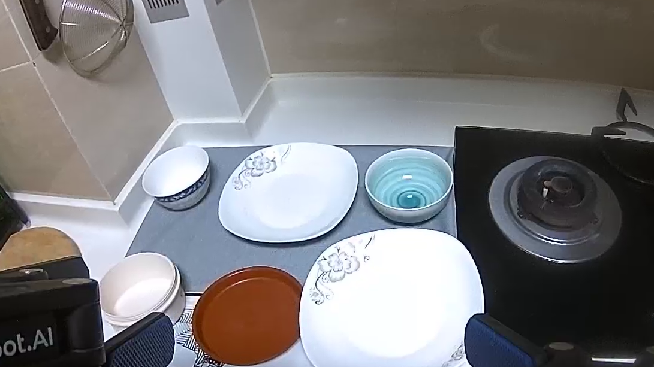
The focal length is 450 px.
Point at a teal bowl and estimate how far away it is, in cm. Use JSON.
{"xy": [408, 183], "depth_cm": 65.4}
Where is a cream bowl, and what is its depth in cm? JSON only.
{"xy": [141, 291], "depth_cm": 59.1}
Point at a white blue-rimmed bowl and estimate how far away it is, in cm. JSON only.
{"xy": [176, 175], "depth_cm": 70.1}
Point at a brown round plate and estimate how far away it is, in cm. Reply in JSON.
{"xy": [246, 316], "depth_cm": 55.3}
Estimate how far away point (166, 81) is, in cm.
75.9
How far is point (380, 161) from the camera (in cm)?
64.6
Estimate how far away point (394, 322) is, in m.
0.519
